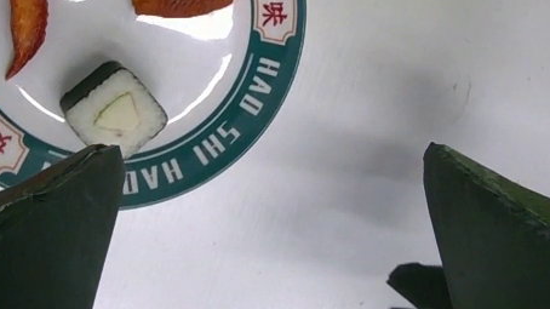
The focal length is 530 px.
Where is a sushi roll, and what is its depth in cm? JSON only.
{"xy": [113, 113], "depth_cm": 26.4}
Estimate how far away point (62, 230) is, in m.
0.108
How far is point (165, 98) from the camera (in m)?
0.299
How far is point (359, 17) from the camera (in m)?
0.350
